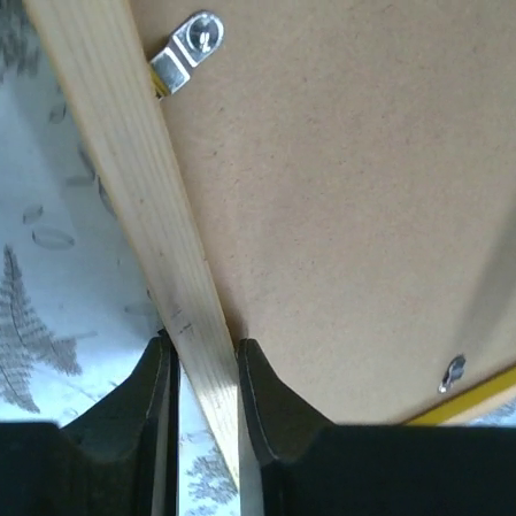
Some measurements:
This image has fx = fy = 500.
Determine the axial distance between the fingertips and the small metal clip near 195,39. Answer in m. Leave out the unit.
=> 0.019
